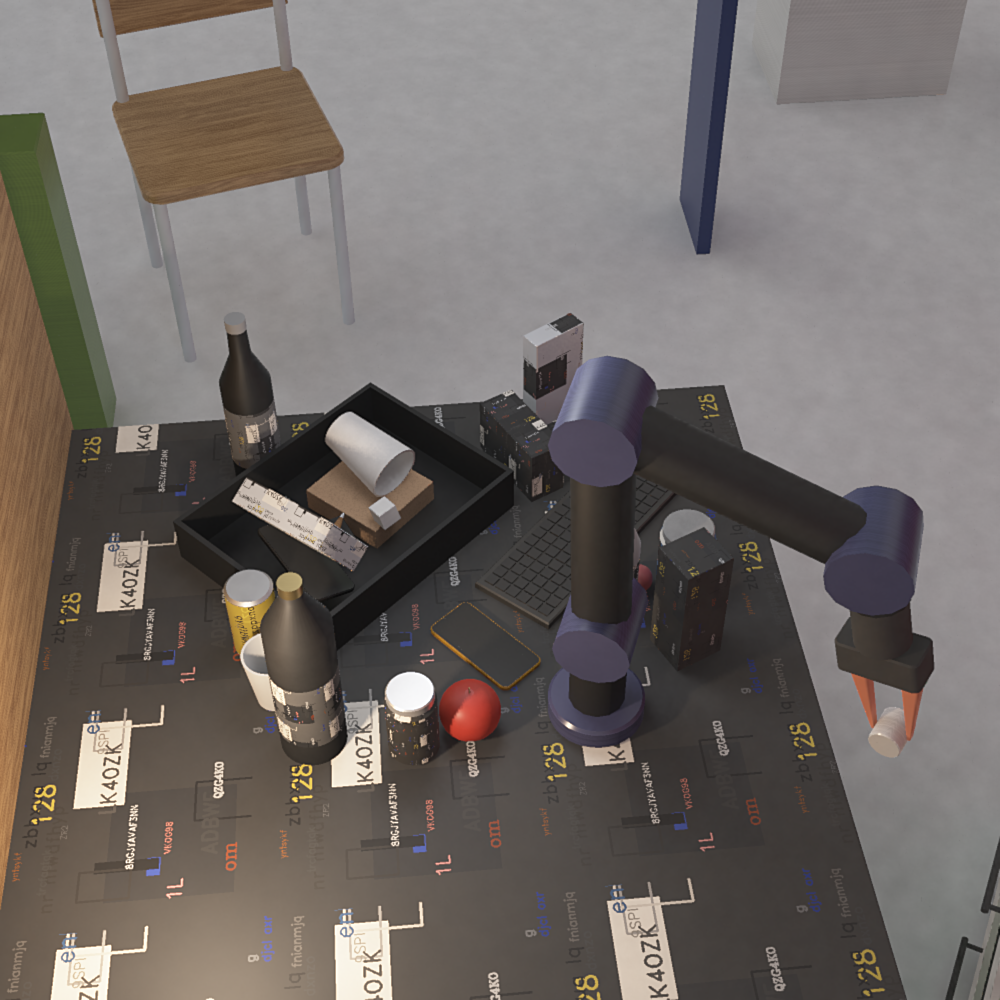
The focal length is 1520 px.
depth reading for the cylinder at pixel x=889, y=733: 6.1 ft.
the cup at pixel x=370, y=453 depth: 7.3 ft.
true distance the cylinder at pixel x=889, y=733 to the spot at pixel x=830, y=72: 9.1 ft.
depth reading for the phone at pixel x=485, y=646: 6.9 ft.
dist the spot at pixel x=219, y=620 to the phone at pixel x=485, y=646: 1.2 ft.
closest to lens, the spot at pixel x=489, y=641 or the spot at pixel x=624, y=113: The spot at pixel x=489, y=641.
closer to viewer the spot at pixel x=711, y=470 vs the spot at pixel x=219, y=620: The spot at pixel x=711, y=470.
